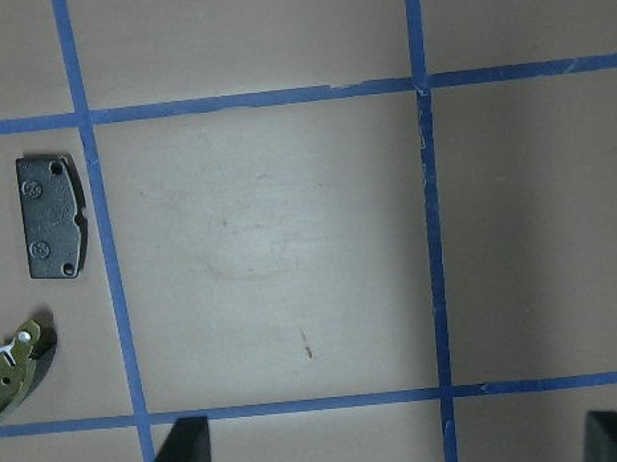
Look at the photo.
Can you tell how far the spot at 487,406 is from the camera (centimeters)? About 48.1 cm
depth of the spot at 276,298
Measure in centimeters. About 47.0 cm
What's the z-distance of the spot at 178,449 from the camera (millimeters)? About 131 mm
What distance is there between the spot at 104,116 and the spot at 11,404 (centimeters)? About 22.7 cm
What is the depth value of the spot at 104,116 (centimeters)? About 44.3 cm
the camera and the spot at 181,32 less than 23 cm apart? No
